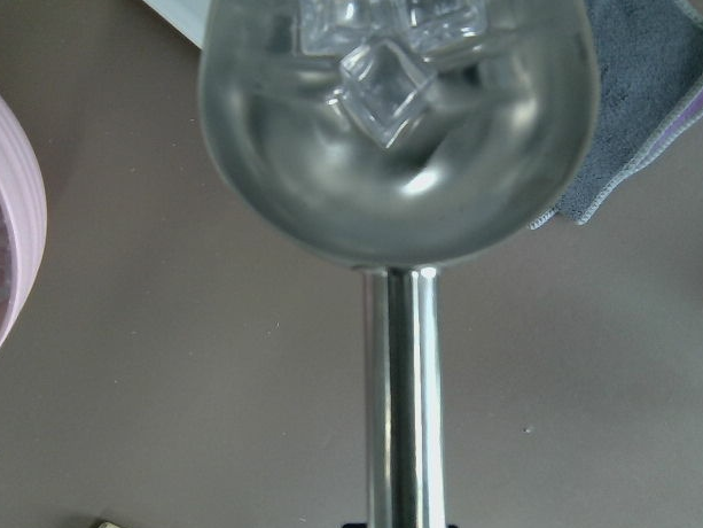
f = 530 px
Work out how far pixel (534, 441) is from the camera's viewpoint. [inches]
16.2 inches
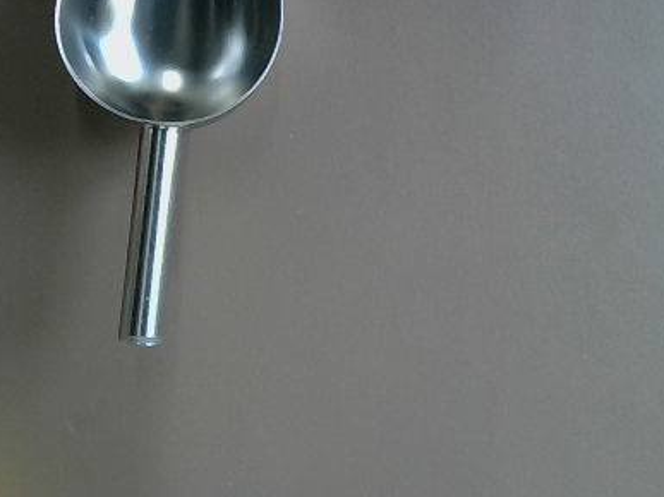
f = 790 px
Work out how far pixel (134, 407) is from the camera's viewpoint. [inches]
15.6 inches
